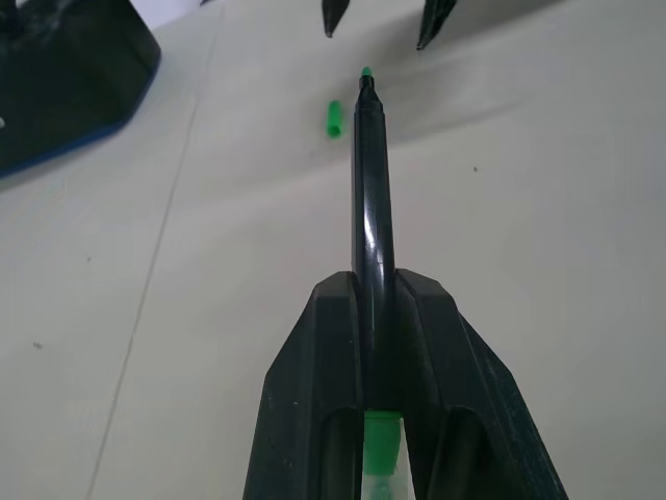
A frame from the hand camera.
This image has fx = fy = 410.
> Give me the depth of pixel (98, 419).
Its depth is about 9.0 inches.
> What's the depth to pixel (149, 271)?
Around 11.3 inches.
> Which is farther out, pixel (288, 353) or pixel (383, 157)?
It would be pixel (383, 157).
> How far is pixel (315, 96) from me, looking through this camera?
The depth is 13.1 inches.
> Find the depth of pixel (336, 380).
It's roughly 2.4 inches from the lens.
